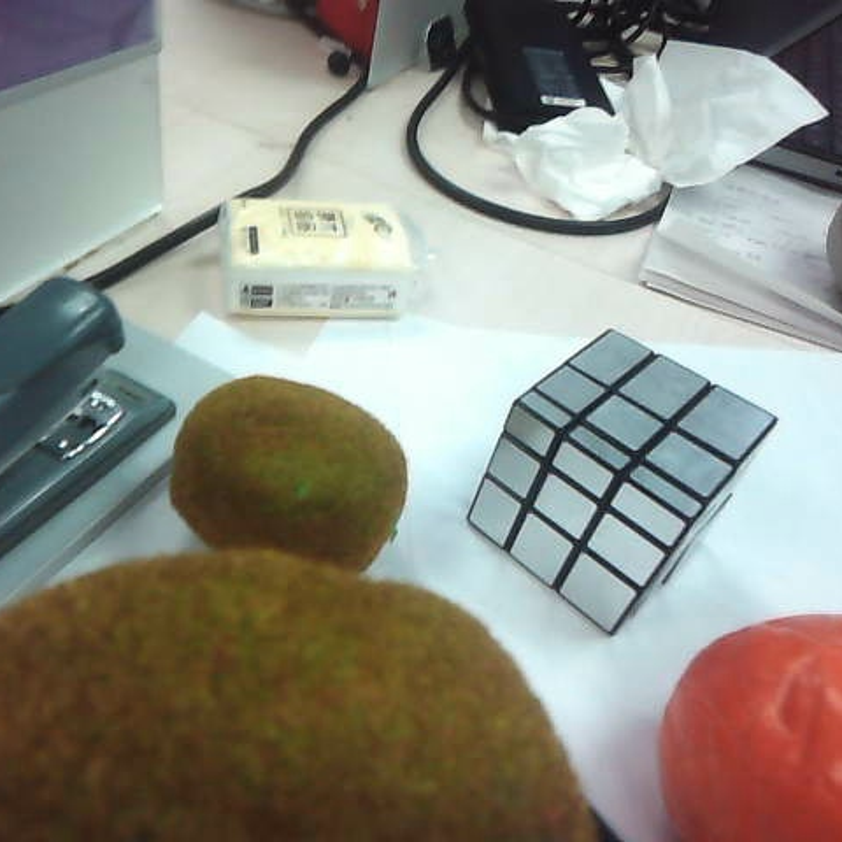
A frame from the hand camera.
Operator: Tell me the width of the silver puzzle cube in the real world. Report lengths in cm. Roughly is fine. Tell me briefly.
Robot: 6 centimeters, roughly.
